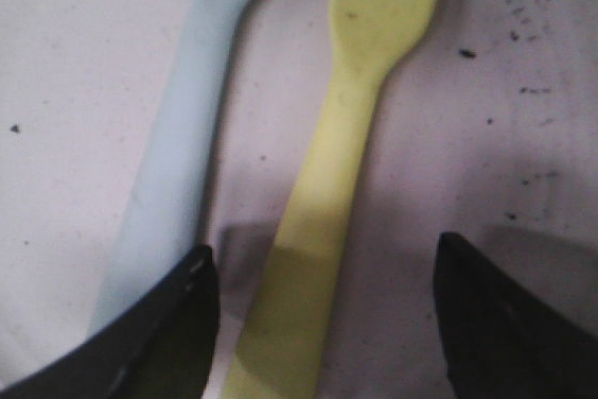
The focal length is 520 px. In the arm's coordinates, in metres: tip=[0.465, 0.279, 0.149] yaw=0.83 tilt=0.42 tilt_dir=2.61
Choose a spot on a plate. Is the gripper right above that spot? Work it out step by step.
Plate: pixel (521, 148)
Spot straight below the gripper: (336, 273)
Offset right in the picture ~ 0.045 m
Offset up in the picture ~ 0.029 m
Picture right, in the arm's axes = (cos(yaw), sin(yaw)) = (cos(0.83), sin(0.83)) = (0.675, 0.738)
Picture up, in the arm's axes = (-sin(yaw), cos(yaw)) = (-0.738, 0.675)
Move = offset right * picture right + offset up * picture up = 0.045 * (0.675, 0.738) + 0.029 * (-0.738, 0.675) = (0.009, 0.053) m
New position = tip + move = (0.465, 0.279) + (0.009, 0.053) = (0.474, 0.332) m
Length of the move = sqrt(0.009**2 + 0.053**2) = 0.054 m
Lined up (within 0.02 m)? 0.054 >= 0.02, so no
